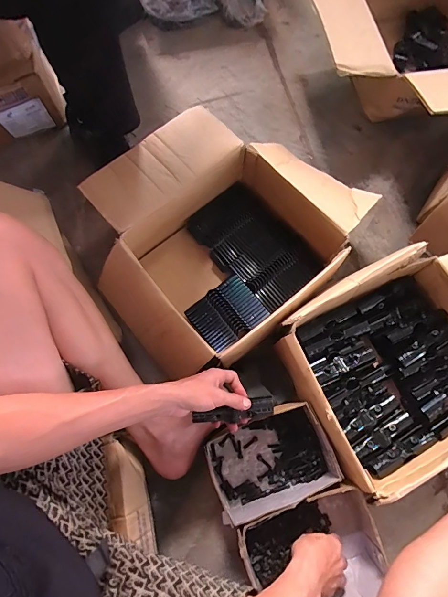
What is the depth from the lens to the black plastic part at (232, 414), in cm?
55.7
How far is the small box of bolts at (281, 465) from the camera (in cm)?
61.7
